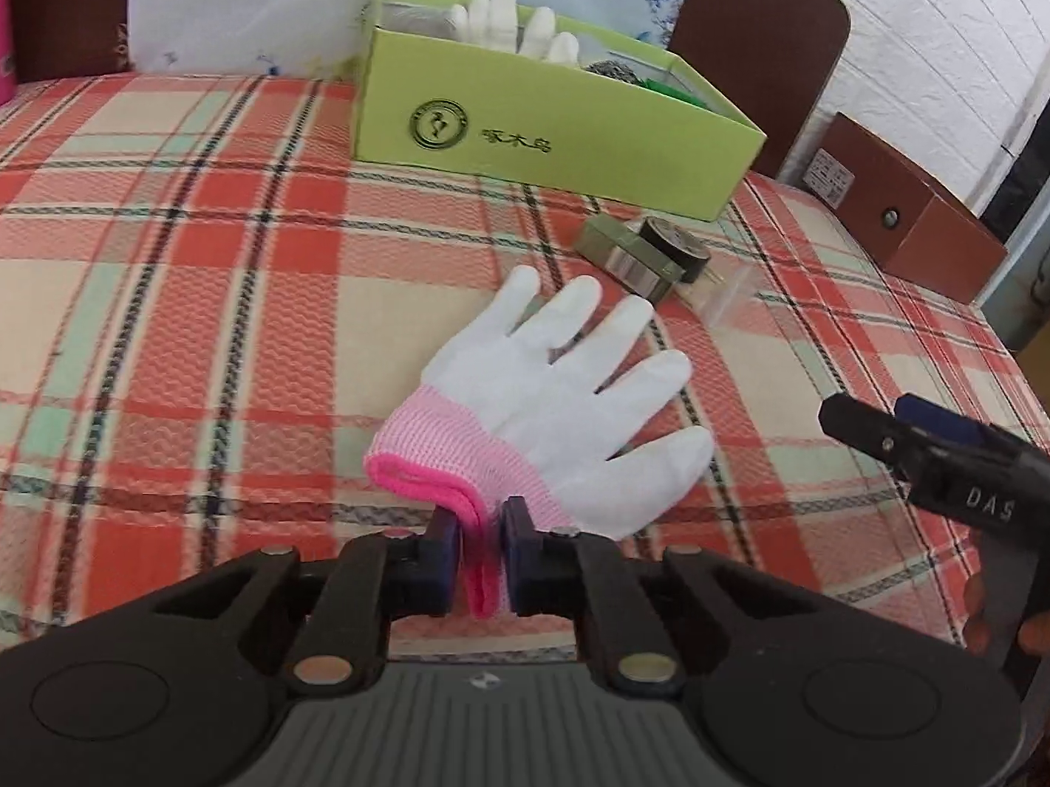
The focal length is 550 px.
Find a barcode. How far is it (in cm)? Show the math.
Location: (624, 268)
Edge pixels: (608, 255), (654, 290)
Size in the image = sqrt((654 - 608)**2 + (290 - 255)**2) = 58 px
Physical size ~ 3.2 cm
Distance from the camera = focal length * physical size / size in the image = 550 * 3.2 / 58 = 30.3 cm
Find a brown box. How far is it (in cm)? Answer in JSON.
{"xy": [907, 221], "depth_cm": 42.9}
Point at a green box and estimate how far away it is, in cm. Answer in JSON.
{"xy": [513, 118], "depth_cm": 30.6}
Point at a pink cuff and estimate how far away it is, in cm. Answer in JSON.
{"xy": [431, 451], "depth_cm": 15.1}
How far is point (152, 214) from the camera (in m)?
0.240
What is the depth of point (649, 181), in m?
0.356
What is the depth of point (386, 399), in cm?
21.0
